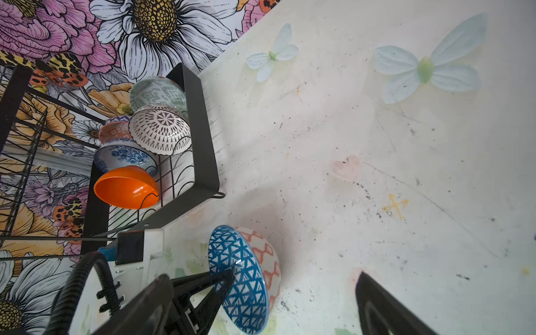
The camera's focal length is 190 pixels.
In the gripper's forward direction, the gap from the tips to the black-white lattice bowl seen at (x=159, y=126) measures 34.6 centimeters.
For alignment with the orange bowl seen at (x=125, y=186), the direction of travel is left.
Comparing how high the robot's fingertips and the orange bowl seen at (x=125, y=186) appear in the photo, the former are lower.
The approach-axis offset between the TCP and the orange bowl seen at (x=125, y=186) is 28.4 centimeters.
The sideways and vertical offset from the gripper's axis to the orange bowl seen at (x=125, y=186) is 29.7 centimeters left and 11.2 centimeters down.
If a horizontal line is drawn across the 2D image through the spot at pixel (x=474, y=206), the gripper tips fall below it.
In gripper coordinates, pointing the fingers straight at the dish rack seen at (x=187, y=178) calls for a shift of 15.6 centimeters left and 8.6 centimeters down.
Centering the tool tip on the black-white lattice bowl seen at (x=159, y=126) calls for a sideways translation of 23.0 centimeters left.
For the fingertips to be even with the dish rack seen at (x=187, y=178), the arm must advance 27.0 centimeters.
